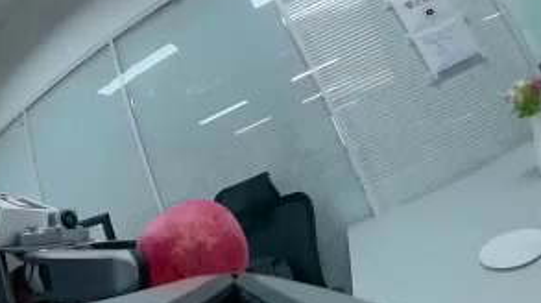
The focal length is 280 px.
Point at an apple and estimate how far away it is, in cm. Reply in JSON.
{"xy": [192, 241], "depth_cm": 16.7}
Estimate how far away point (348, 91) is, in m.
1.36
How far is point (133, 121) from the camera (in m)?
1.72
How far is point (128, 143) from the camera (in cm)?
171.9
